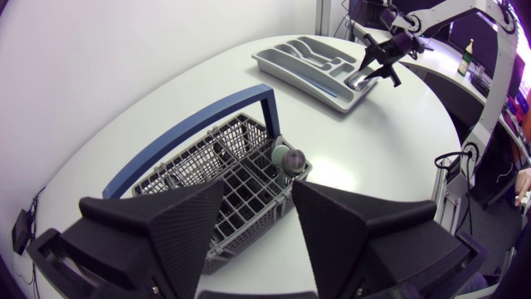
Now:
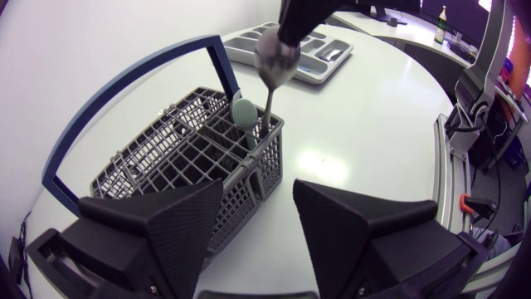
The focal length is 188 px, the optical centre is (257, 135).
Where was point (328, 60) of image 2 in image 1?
[355, 87]
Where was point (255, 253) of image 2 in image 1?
[270, 258]
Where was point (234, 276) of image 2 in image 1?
[250, 275]
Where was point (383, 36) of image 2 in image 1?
[408, 63]
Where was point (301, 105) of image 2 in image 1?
[325, 131]
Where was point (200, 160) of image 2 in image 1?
[241, 189]
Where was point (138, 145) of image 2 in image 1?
[182, 160]
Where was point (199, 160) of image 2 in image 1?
[240, 189]
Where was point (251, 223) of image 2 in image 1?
[270, 234]
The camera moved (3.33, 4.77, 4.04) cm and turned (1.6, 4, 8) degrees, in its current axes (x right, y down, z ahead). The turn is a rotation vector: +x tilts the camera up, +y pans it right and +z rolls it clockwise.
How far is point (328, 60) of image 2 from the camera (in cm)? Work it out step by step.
Same point in image 1: (355, 87)
Lens distortion: too large to triangulate
Depth ≈ 48.8 cm
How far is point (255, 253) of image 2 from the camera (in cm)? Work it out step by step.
Same point in image 1: (270, 258)
Lens distortion: too large to triangulate
Depth ≈ 21.0 cm
